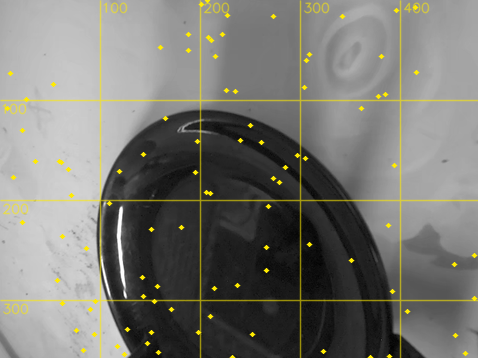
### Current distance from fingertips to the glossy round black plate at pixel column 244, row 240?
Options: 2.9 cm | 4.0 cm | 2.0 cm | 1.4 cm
4.0 cm

